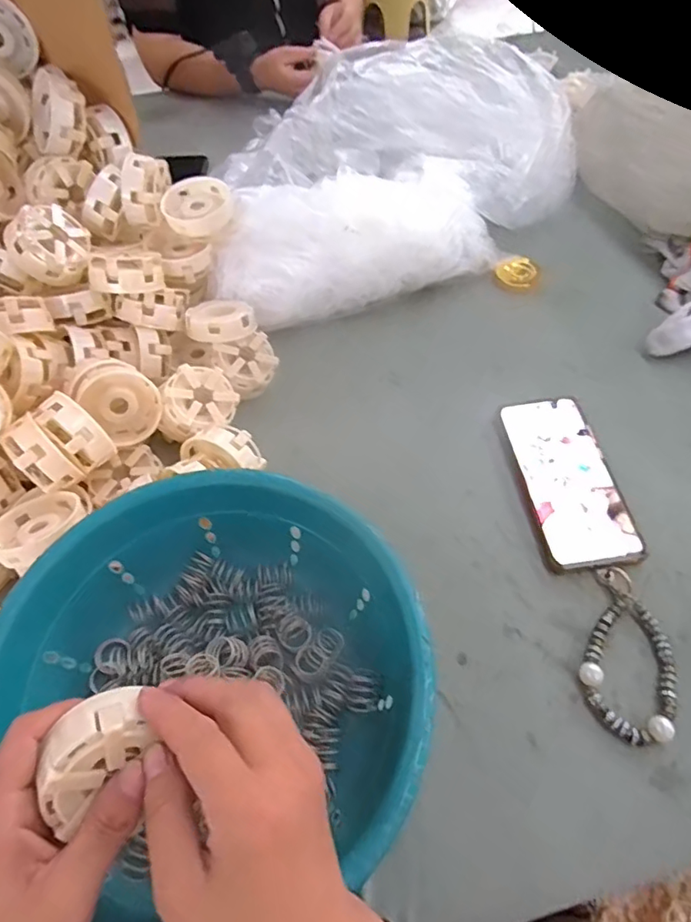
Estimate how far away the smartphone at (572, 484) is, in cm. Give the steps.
Opposite edges: (543, 400), (602, 567)
True span across the line of sight ~ 15.4 cm
Span in the image = sqrt((602 - 543)**2 + (567 - 400)**2) = 177 px
Focal length ~ 540 px
Depth = focal length * true span / span in the image = 540 * 15.4 / 177 = 47.0 cm
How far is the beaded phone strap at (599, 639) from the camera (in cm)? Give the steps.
Opposite edges: (623, 569), (623, 742)
True span across the line of sight ~ 12.3 cm
Span in the image = 742 - 569 = 173 px
Depth = focal length * true span / span in the image = 540 * 12.3 / 173 = 38.4 cm
